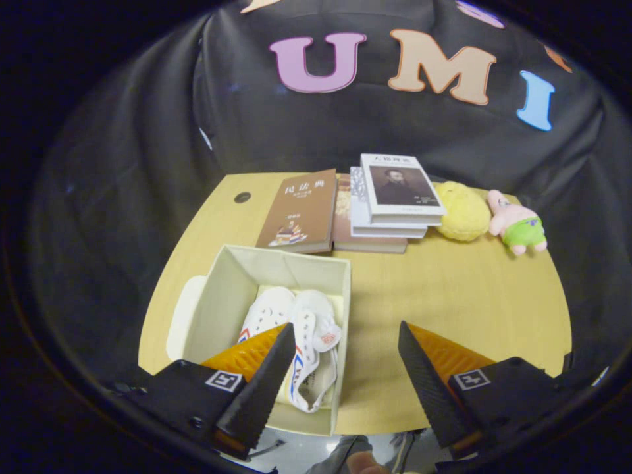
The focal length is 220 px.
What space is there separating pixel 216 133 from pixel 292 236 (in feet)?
2.256

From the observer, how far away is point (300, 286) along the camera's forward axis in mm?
373

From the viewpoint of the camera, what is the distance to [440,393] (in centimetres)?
5.2

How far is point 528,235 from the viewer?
1.083 feet

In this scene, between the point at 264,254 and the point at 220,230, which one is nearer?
the point at 264,254

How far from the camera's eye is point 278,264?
316 millimetres

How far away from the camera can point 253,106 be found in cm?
62.2

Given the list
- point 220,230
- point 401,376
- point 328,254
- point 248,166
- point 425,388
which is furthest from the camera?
point 248,166

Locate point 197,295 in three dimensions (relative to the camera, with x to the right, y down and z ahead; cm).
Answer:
(-27.4, 14.3, 41.8)

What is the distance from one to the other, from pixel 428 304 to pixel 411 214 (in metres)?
0.200

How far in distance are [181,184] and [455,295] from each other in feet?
3.188

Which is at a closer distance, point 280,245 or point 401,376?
point 401,376

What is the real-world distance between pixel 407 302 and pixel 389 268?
0.298 feet

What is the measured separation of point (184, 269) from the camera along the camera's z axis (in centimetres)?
48.6

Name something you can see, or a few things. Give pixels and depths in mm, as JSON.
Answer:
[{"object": "counter", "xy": [453, 296], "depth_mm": 340}, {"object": "open storage box", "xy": [227, 296], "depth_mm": 311}]

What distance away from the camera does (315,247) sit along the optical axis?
41.5 cm

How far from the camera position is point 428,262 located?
41.1 centimetres

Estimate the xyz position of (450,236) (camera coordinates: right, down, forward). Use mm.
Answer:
(309, -5, 430)
